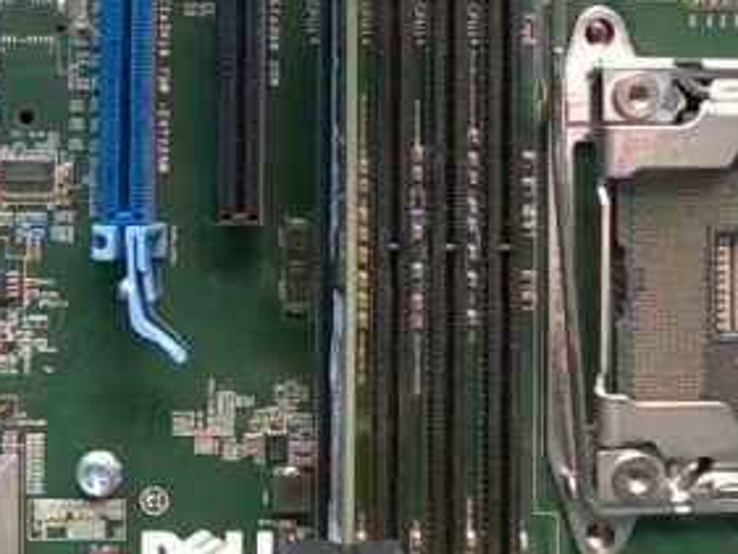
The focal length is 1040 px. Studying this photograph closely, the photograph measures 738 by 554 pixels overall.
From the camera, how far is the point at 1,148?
187 millimetres

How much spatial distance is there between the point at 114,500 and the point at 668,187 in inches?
4.64

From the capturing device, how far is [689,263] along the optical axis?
198 mm

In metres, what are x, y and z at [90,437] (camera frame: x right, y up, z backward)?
(-0.052, -0.029, -0.192)

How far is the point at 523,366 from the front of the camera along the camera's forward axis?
0.648 ft

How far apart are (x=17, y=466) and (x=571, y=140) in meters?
0.12

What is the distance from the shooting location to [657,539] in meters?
0.20

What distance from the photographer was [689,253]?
19.8 centimetres

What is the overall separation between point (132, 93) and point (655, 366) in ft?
0.35

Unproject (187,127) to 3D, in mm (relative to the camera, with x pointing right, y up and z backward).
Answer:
(-34, 28, -190)

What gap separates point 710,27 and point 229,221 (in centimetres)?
9.9

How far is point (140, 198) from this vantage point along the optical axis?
182 mm

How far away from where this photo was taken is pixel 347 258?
182mm

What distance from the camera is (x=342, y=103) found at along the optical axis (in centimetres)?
18.1

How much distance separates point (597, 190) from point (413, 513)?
0.225ft

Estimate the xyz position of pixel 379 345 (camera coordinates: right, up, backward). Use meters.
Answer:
(0.002, -0.012, -0.194)

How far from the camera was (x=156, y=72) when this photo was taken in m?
0.19
